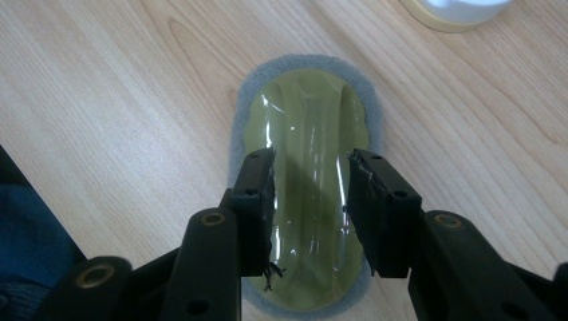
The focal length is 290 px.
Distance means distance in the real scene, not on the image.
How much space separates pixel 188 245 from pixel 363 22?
17.0cm

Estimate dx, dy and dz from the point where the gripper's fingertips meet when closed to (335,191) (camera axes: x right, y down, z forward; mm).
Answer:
(13, 7, 13)

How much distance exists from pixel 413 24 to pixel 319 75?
0.087 meters

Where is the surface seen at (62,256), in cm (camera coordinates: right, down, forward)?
(-14.9, 6.5, 19.4)

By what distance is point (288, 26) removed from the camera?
17.7 centimetres

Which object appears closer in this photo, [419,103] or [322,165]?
[322,165]

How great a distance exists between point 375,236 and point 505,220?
140 millimetres

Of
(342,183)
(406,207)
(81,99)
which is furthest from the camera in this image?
(81,99)

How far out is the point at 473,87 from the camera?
6.90 inches

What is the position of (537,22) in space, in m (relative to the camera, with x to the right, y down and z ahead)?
(0.156, -0.085, 0.178)

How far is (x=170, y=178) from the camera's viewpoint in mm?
170

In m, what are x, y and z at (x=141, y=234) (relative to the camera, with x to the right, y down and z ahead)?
(-0.082, 0.043, 0.168)

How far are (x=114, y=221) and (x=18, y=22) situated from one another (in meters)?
0.136

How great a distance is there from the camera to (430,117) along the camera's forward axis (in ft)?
0.571

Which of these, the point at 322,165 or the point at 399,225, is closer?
the point at 399,225

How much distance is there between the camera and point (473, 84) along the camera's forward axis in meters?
0.176

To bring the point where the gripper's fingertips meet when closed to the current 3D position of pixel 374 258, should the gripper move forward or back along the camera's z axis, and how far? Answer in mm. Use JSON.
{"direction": "back", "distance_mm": 32}

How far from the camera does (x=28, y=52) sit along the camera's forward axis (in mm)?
176

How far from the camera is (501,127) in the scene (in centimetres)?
17.4

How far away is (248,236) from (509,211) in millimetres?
171

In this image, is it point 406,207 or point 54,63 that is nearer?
point 406,207

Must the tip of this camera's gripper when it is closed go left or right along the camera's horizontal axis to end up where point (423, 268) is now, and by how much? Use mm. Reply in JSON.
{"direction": "right", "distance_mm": 24}

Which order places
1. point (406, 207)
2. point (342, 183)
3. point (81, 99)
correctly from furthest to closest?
point (81, 99), point (342, 183), point (406, 207)

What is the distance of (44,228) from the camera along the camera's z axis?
19.4cm

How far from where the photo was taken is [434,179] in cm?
17.2

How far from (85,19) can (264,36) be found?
111 mm

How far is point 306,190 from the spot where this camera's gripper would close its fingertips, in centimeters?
1.8
